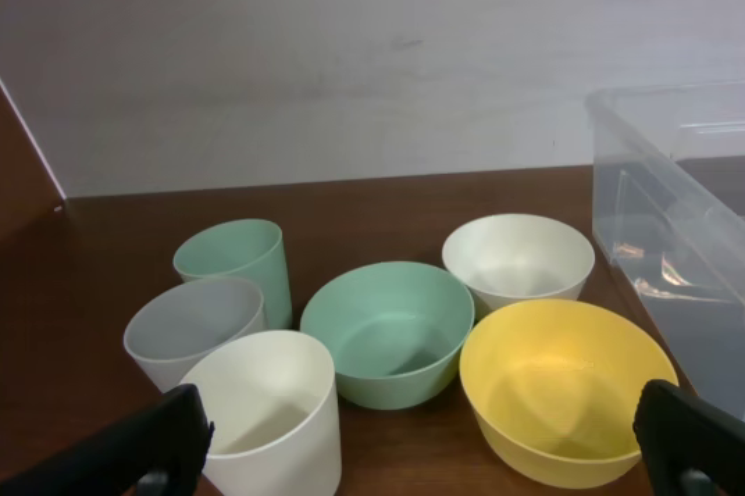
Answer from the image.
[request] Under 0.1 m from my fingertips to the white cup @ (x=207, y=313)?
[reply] No.
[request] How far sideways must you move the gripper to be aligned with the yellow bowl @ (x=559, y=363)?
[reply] 0.093 m to the right.
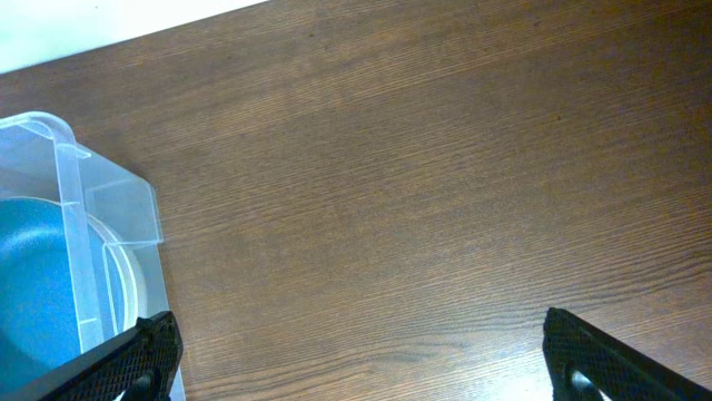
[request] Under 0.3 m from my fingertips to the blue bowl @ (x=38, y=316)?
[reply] No.
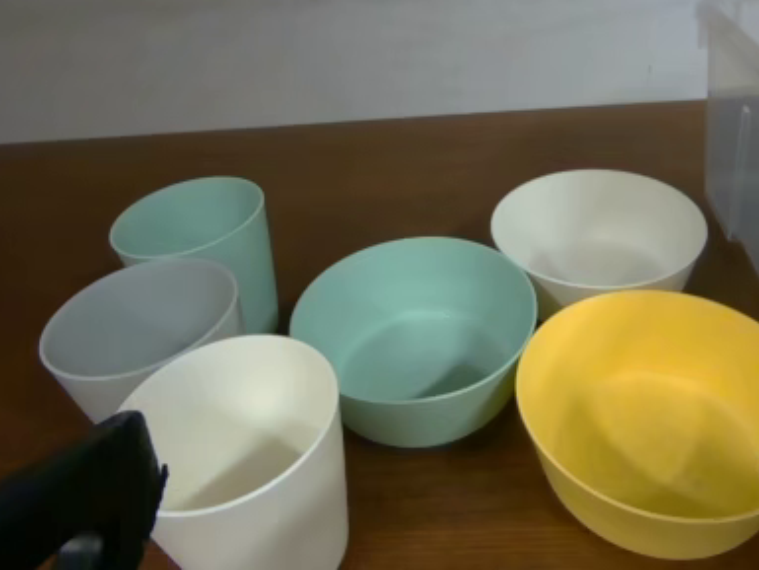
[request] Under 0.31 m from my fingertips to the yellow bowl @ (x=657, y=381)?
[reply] Yes.
